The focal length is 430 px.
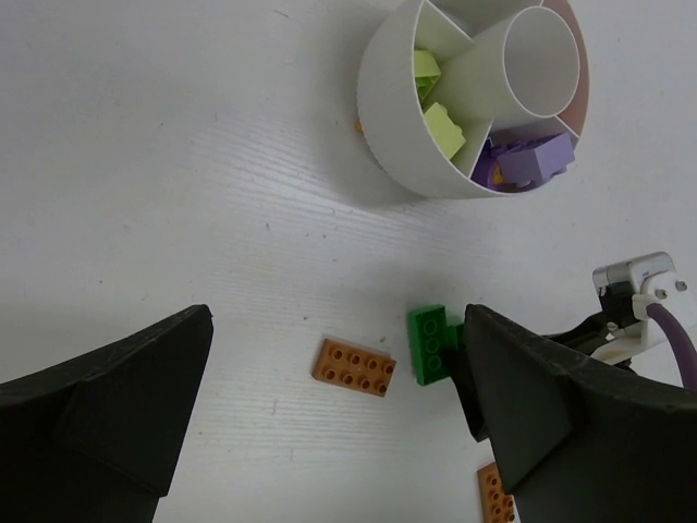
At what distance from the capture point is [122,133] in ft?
0.859

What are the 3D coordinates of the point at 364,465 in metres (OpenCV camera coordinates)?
(0.011, 0.166, 0.356)

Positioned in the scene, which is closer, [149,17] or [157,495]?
[157,495]

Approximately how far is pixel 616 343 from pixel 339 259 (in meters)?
0.191

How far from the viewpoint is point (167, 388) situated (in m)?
0.117

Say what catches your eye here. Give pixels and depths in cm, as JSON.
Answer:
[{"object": "dish", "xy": [387, 153], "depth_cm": 28.8}]

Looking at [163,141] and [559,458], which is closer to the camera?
[559,458]

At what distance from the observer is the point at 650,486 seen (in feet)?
0.198

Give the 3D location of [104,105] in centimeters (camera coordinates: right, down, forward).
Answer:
(-15.1, -9.9, 25.6)

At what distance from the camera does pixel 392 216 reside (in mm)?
348

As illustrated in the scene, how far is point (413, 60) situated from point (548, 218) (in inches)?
10.05

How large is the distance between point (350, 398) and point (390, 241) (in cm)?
13.1

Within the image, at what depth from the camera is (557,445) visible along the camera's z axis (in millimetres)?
83

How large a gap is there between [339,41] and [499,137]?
0.457 feet

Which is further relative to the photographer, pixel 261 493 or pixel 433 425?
pixel 433 425

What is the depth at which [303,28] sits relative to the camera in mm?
304

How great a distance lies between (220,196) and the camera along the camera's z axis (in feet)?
0.951

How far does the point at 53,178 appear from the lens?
249mm
